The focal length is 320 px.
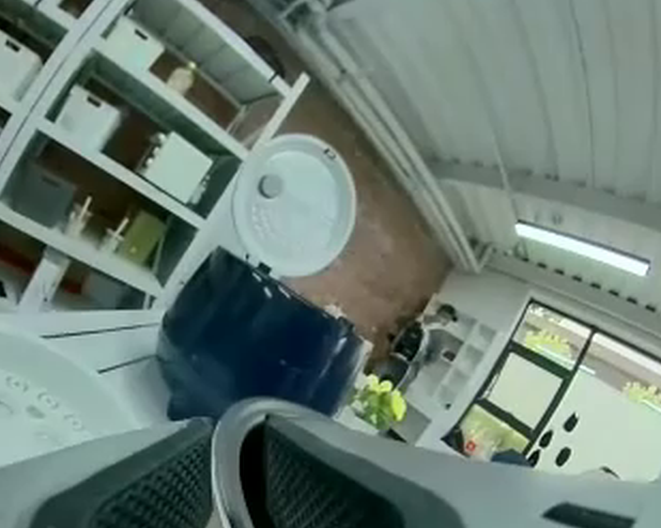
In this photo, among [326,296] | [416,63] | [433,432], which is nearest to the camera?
[416,63]

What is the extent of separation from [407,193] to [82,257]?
3173 millimetres

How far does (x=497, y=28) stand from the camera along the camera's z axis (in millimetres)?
1653

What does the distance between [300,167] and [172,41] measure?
1.655 meters

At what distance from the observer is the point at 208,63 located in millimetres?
1610

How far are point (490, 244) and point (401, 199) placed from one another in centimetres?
177.8

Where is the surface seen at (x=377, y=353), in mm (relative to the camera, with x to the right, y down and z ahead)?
(624, 1141, 4214)

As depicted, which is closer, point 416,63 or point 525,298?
point 416,63

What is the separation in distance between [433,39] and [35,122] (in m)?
2.366

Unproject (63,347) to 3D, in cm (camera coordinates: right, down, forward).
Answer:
(-31.4, 10.7, 29.5)

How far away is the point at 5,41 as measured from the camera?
0.691m

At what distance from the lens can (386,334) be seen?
13.685ft

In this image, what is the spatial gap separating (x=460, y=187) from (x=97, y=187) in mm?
3507

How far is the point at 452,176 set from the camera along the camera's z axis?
3.196m

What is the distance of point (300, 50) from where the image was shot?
2.113 metres

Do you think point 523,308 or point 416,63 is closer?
point 416,63

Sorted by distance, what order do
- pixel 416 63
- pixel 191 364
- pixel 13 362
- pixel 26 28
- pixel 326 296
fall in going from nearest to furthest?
pixel 13 362 → pixel 191 364 → pixel 26 28 → pixel 416 63 → pixel 326 296

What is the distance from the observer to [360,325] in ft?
12.302

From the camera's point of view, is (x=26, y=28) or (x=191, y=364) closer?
(x=191, y=364)

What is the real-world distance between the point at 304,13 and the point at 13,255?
7.934 ft

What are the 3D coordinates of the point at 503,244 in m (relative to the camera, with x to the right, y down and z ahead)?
(2.280, -0.240, 4.274)

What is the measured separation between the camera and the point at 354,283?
3.435m

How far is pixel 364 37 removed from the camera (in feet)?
7.337
